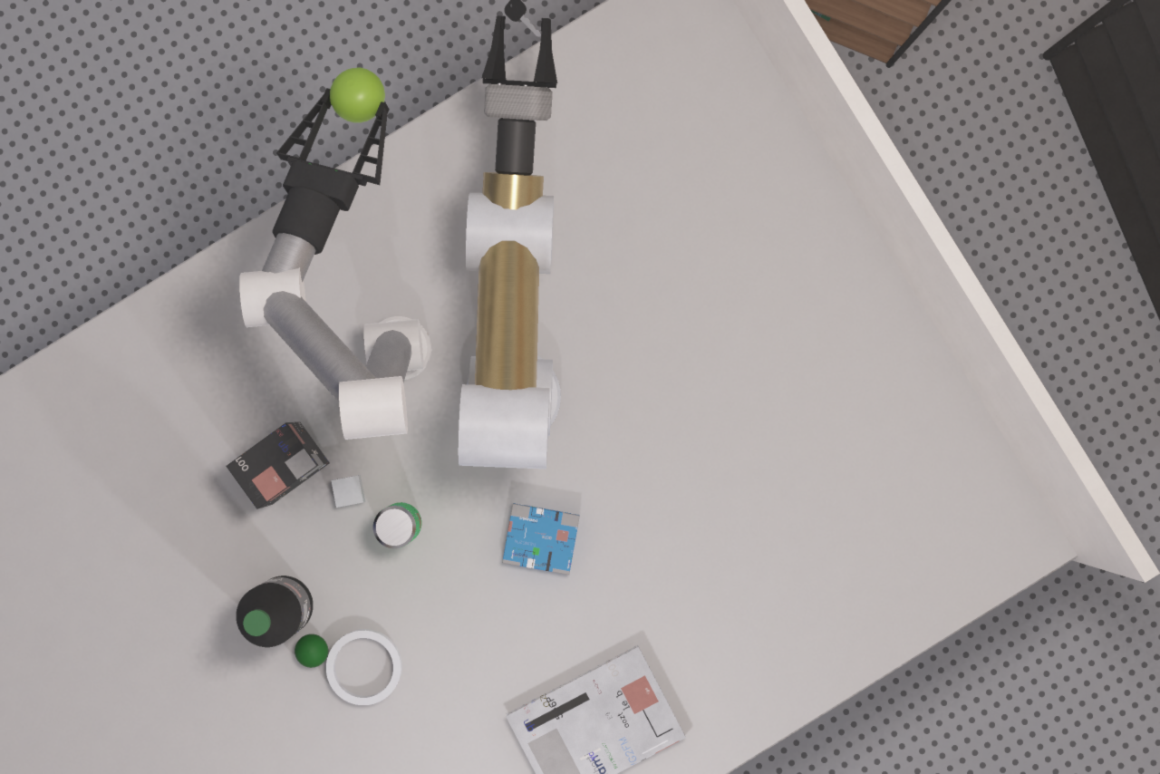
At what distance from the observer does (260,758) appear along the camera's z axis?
140.12 inches

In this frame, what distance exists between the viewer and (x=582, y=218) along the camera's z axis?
3.565 metres

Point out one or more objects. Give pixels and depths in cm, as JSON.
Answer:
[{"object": "block", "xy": [348, 490], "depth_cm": 352.7}, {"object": "can", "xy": [397, 525], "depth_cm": 342.7}]

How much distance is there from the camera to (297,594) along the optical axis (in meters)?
3.436

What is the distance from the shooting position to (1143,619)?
4.219 meters

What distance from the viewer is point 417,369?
344.3cm

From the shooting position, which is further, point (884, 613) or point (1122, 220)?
point (1122, 220)

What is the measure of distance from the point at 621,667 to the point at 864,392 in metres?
0.467

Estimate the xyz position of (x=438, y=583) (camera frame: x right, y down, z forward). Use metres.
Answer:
(-0.181, 0.251, 3.561)

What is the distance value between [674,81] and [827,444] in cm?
50.4

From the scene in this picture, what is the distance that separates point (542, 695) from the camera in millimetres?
3559

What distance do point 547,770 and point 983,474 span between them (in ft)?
2.202

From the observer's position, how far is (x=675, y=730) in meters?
3.530

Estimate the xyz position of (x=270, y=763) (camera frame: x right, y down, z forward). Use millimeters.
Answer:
(-395, 481, 3559)

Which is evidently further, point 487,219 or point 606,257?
point 606,257

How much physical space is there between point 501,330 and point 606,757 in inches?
25.00

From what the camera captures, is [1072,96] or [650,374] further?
[1072,96]

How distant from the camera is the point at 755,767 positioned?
13.838 feet
